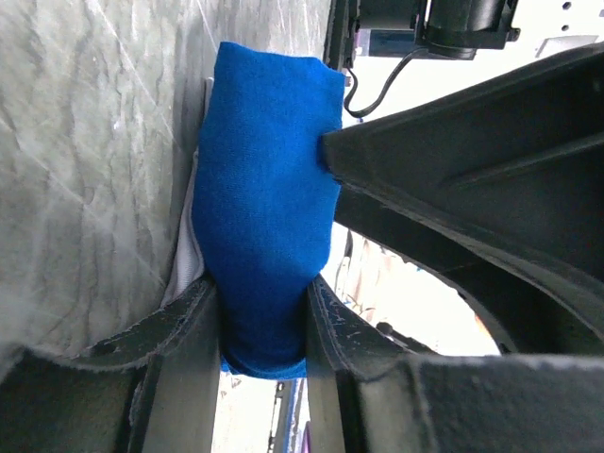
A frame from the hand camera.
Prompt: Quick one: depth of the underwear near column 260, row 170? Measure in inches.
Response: roughly 4.6 in

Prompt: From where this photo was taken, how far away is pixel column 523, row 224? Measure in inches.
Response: roughly 4.5 in

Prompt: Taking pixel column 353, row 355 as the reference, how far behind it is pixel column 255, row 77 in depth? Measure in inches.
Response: roughly 1.6 in

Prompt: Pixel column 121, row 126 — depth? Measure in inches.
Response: roughly 3.6 in

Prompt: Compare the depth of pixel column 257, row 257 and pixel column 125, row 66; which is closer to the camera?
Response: pixel column 125, row 66

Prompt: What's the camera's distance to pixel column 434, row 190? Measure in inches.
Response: roughly 4.6 in

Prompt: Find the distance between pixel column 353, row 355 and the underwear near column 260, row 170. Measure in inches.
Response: roughly 2.4 in

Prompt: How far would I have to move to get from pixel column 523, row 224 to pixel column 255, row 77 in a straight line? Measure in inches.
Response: roughly 3.3 in

